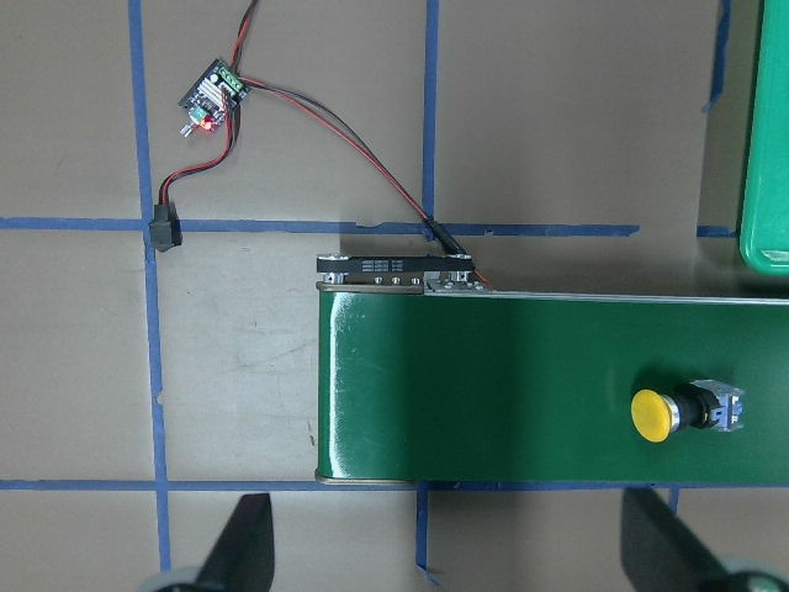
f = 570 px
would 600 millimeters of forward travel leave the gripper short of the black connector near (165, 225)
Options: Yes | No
No
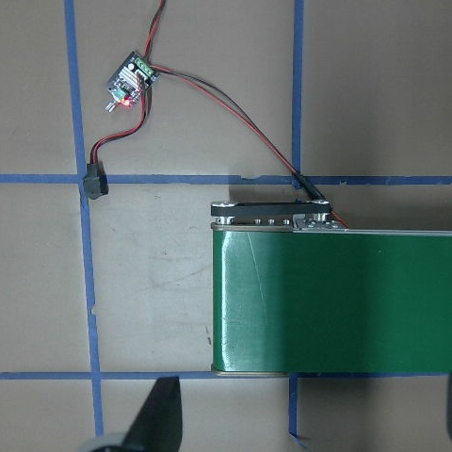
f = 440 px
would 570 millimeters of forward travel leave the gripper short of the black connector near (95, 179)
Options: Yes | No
No
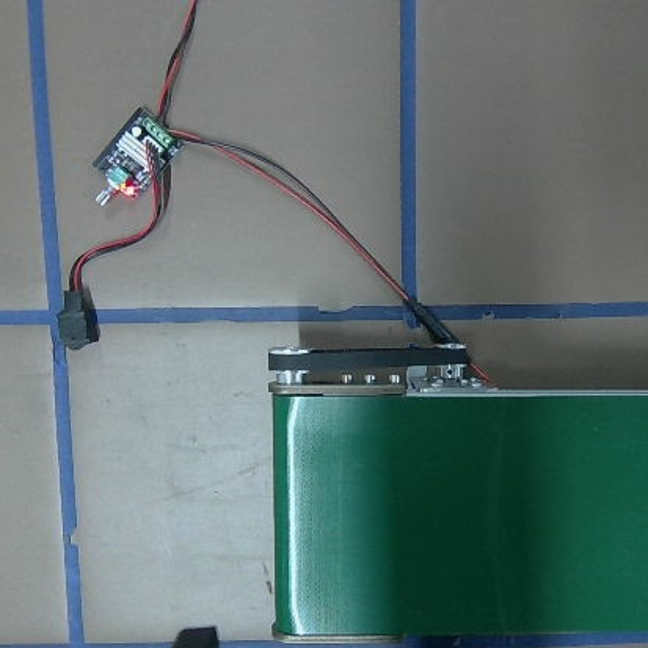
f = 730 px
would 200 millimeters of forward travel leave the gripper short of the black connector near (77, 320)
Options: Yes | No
Yes
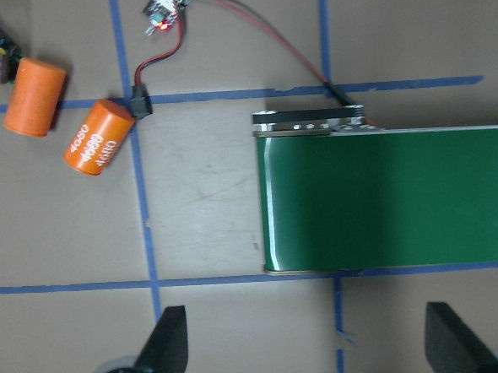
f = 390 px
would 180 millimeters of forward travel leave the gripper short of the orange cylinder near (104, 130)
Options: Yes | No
Yes
